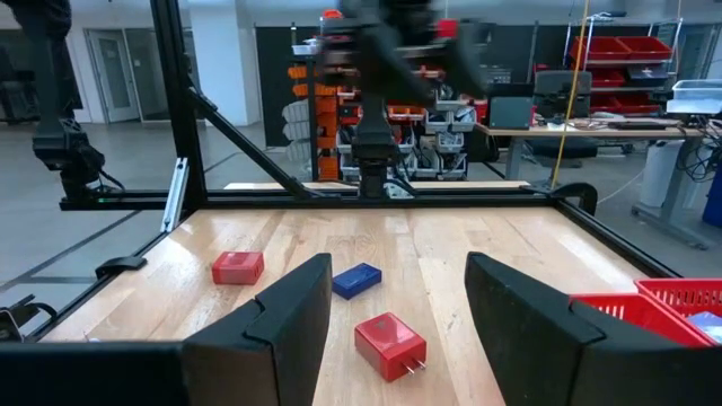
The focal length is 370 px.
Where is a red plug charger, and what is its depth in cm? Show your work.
Pixel: (392, 347)
Endpoints: (367, 321), (413, 369)
Span in pixels = √((413 − 367)² + (369 − 321)²) = 66 px
True span ≈ 6.1 cm
Depth = focal length × true span / span in pixels = 370 × 6.1 / 66 = 34.2 cm
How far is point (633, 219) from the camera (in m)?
2.785
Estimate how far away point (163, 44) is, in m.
0.621
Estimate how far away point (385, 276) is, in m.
0.492
